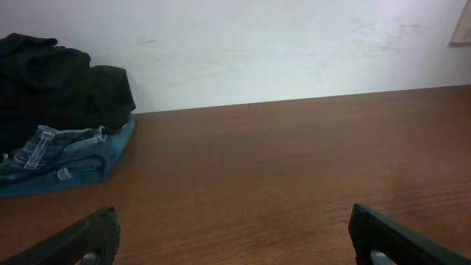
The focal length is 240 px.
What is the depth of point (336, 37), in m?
0.626
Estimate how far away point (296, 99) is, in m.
0.687
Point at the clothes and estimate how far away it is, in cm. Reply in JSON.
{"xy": [66, 85], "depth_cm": 34.5}
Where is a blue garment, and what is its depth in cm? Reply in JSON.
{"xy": [70, 158], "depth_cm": 36.2}
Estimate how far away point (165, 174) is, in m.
0.395
